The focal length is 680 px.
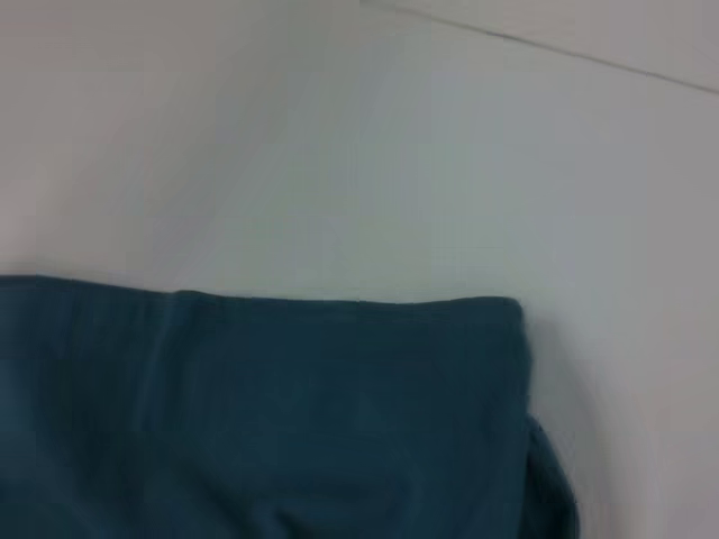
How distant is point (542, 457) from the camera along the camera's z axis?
0.915ft

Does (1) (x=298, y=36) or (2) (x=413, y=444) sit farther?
(1) (x=298, y=36)

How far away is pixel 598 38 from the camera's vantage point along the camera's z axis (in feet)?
1.265

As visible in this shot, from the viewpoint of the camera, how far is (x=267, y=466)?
0.940ft

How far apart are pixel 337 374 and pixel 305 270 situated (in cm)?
6.2

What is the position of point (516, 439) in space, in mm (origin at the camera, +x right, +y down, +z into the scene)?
(61, 69, 279)

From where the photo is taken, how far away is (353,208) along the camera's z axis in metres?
0.352

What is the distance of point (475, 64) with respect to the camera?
0.387 m

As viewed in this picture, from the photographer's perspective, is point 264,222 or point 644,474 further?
point 264,222

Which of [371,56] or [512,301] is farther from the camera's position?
[371,56]

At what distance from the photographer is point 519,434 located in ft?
0.919

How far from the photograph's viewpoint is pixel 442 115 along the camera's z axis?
374mm

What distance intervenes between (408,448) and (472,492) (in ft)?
0.100

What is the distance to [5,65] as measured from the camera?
43.2 cm

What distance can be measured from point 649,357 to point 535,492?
7.9cm

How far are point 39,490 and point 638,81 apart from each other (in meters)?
0.353

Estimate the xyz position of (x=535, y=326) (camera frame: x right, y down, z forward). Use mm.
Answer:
(77, 25, 311)

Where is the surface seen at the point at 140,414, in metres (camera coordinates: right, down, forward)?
(-0.100, 0.064, 0.304)

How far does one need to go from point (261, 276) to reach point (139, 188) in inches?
3.66

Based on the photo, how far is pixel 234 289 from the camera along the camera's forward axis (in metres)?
0.339

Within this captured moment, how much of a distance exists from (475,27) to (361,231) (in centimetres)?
15.0
